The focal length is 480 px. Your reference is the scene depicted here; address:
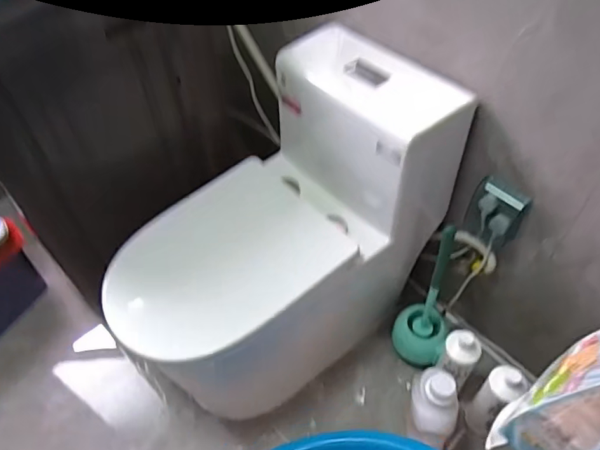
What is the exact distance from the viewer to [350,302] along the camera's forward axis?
113.8cm

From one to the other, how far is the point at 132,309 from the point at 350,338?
1.790 ft

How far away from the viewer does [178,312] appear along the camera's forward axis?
1.054 m

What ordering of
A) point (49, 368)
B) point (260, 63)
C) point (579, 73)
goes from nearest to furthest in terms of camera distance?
point (579, 73)
point (260, 63)
point (49, 368)

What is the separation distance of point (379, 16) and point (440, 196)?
0.396 metres

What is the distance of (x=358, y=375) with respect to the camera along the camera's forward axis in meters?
1.231

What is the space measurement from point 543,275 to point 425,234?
0.851ft

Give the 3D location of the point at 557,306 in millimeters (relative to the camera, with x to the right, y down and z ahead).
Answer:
(551, 175, 1033)

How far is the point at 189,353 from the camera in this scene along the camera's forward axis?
42.34 inches

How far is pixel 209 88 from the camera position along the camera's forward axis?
1.106 metres

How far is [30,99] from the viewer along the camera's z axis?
0.849 meters

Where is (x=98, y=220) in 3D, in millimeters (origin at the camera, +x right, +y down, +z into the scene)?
(-447, -11, 1067)

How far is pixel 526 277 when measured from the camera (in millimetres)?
1076

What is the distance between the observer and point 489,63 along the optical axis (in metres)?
0.821

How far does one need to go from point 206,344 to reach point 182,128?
1.599ft

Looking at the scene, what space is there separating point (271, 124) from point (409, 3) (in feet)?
1.546

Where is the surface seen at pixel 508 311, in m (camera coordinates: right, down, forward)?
(0.513, 0.212, 1.185)

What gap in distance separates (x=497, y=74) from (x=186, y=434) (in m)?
1.015

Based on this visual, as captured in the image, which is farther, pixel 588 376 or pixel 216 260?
pixel 216 260

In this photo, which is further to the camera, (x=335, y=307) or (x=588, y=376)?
(x=335, y=307)

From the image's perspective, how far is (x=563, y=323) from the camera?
1.041 meters

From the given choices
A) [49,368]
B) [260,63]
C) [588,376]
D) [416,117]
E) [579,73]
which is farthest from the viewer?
[49,368]
